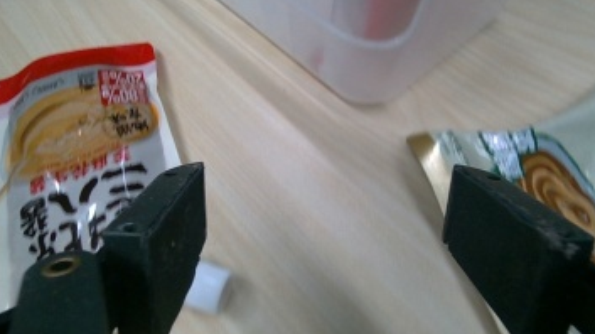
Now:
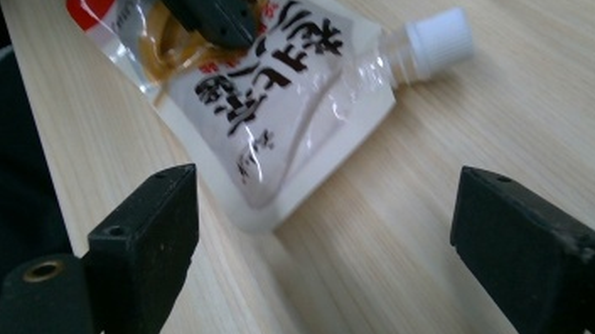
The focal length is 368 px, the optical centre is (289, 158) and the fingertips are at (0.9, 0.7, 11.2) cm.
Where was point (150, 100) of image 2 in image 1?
out of view
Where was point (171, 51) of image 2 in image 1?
[25, 147]
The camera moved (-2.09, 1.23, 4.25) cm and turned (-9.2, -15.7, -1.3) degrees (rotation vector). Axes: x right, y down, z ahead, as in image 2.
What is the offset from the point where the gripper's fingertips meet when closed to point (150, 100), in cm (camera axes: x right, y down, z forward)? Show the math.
Same point in image 1: out of view, so can't triangulate
Depth by eye ≈ 15.8 cm
Right of the camera = (x - centre x) * depth / focal length = (150 - 289) * 15.8 / 368 = -6.0 cm
Down from the camera = (y - centre y) * depth / focal length = (100 - 158) * 15.8 / 368 = -2.5 cm
Offset = (right, down, depth) - fingertips = (-6.0, -2.5, 15.8) - (0.9, 0.7, 11.2) = (-6.9, -3.2, 4.6) cm
Between the fingers? no
